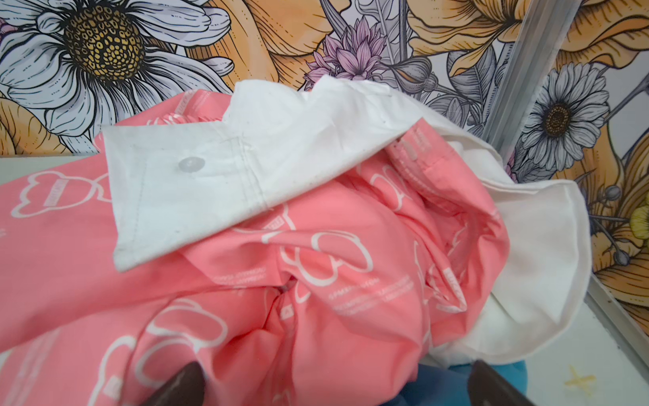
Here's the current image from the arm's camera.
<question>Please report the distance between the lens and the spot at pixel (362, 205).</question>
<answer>It's about 11.9 centimetres away.</answer>
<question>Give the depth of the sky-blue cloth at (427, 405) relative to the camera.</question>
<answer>Maybe 11.5 centimetres.</answer>
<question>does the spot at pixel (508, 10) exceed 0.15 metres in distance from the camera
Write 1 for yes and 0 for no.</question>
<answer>1</answer>
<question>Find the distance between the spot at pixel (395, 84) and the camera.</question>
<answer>Estimated at 40.8 centimetres.</answer>
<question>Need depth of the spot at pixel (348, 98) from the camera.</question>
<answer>I'd say 15.1 centimetres.</answer>
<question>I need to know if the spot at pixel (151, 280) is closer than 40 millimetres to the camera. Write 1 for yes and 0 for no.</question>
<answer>0</answer>
